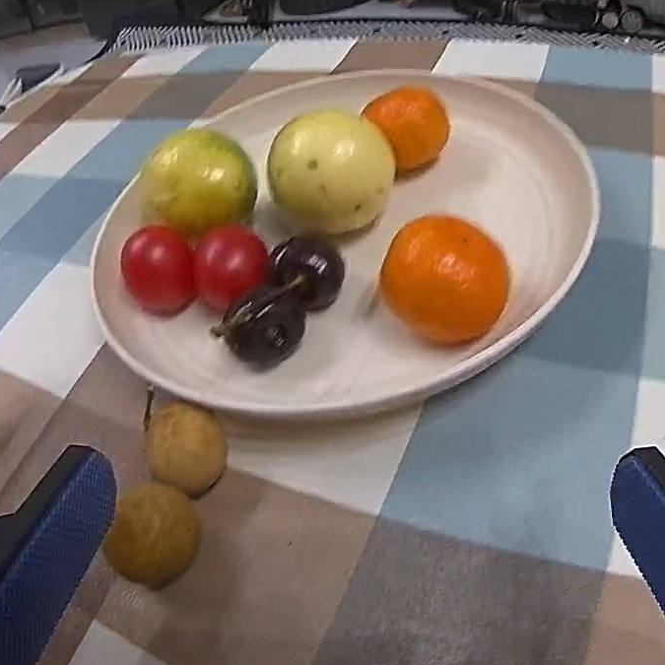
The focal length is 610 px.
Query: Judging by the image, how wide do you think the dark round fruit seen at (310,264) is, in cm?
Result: 3.0
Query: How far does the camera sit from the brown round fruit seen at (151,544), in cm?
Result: 16.1
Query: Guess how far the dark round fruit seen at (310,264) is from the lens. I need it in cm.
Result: 23.0
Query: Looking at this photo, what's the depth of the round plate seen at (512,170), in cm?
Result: 28.1
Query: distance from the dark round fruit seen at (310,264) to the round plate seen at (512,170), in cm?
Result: 11.5
